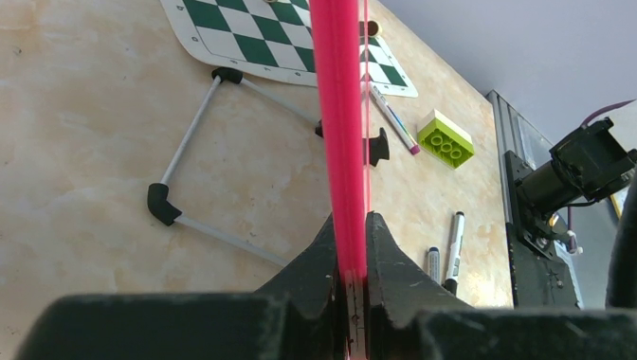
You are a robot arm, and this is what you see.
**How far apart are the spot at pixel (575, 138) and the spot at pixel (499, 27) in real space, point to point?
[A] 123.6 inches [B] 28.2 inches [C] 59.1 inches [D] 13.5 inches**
[D]

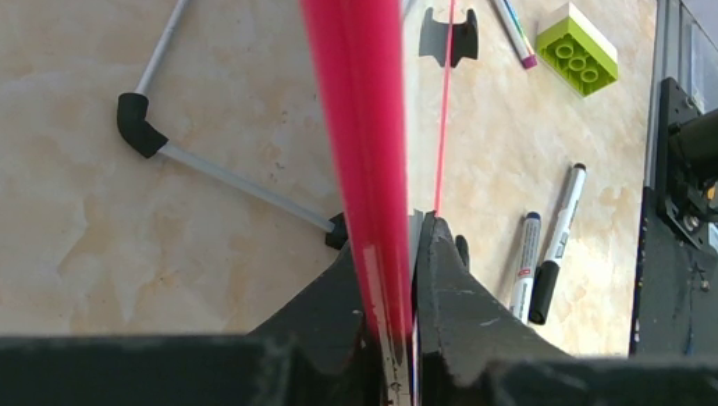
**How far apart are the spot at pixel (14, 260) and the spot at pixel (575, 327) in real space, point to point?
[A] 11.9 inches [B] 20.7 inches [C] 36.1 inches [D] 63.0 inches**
[A]

